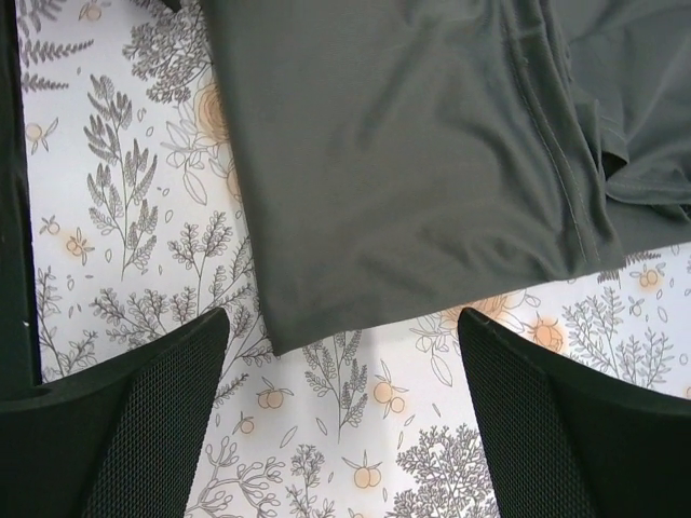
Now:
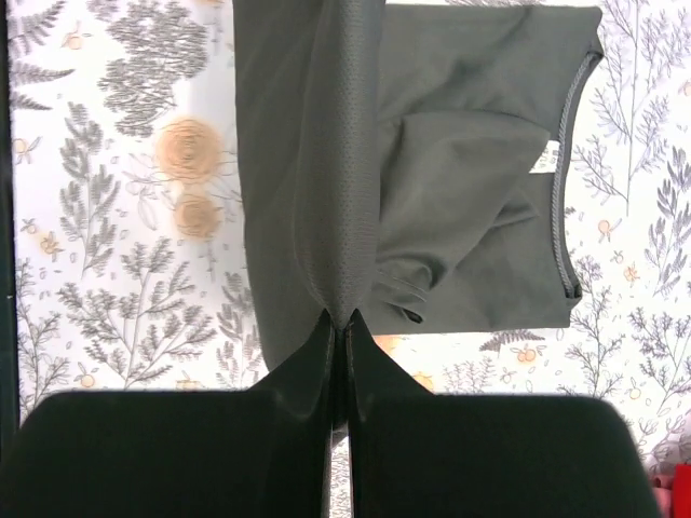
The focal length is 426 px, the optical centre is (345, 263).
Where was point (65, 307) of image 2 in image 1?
[103, 321]
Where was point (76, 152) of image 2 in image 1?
[103, 129]
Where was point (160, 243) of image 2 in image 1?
[215, 219]
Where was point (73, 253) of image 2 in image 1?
[109, 249]
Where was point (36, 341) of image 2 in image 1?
[66, 375]
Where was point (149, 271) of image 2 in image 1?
[205, 255]
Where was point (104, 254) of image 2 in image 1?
[147, 244]
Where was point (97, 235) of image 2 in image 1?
[137, 223]
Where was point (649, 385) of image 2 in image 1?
out of view
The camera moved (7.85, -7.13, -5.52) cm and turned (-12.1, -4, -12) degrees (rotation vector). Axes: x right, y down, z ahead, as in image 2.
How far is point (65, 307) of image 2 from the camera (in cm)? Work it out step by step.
Same point in image 1: (103, 321)
Lens distortion: small
Corrected for the turn = (103, 321) rotated by (12.1, 4, 12) degrees = (142, 184)
Shift in y = 184 - 307 = -123 px
Pixels from centre = 184 - 263 = -79 px
Depth = (focal length × move down - pixels from centre × move ahead) / shift = (426 × (-7.13) - (-79) × (-5.52)) / (-123) = (-3037.38 - 436.08) / (-123) = -3473.46 / (-123) = 28.2 cm
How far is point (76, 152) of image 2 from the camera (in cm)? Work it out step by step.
Same point in image 1: (103, 129)
Lens distortion: small
Corrected for the turn = (103, 129) rotated by (12.1, 4, 12) degrees = (162, -21)
Shift in y = -21 - 152 = -173 px
Pixels from centre = -21 - 263 = -284 px
Depth = (focal length × move down - pixels from centre × move ahead) / shift = (426 × (-7.13) - (-284) × (-5.52)) / (-173) = (-3037.38 - 1567.68) / (-173) = -4605.06 / (-173) = 26.6 cm
